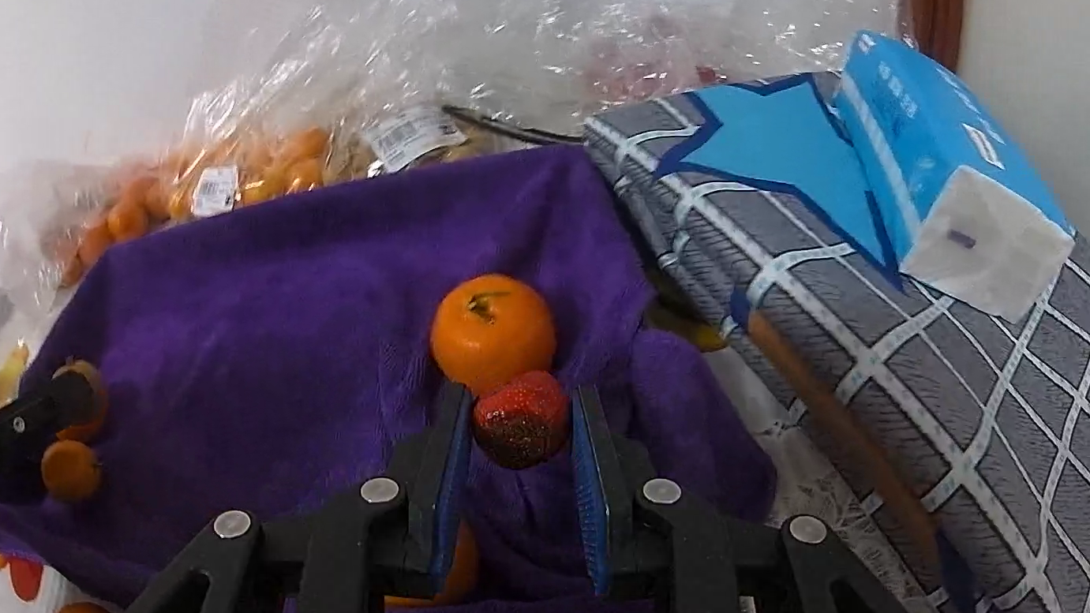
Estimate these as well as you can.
<question>Dragging both straight at the camera, does the orange @ x=491, y=328 reach it before the small red fruit @ x=521, y=420?
1: yes 2: no</question>
<answer>2</answer>
<question>Could the gripper sweep through the whole right half of the photo and hit the part of the purple towel @ x=258, y=345?
1: no 2: yes</question>
<answer>1</answer>
<question>At a constant speed, which of the small red fruit @ x=521, y=420 or the orange @ x=491, y=328 would the camera reach sooner if heading straight for it?
1: the small red fruit 2: the orange</question>
<answer>1</answer>
